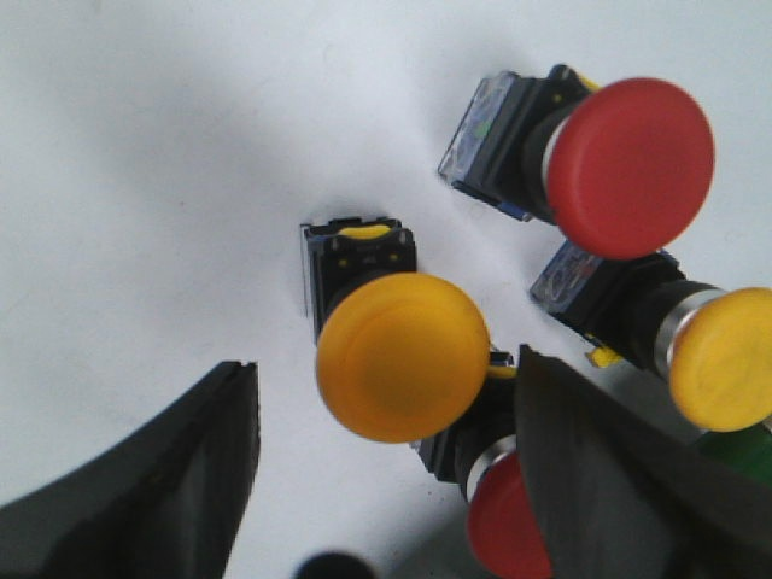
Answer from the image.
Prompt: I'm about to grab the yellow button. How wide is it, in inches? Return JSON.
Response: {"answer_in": 1.5}

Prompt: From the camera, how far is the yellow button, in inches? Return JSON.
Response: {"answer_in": 4.9}

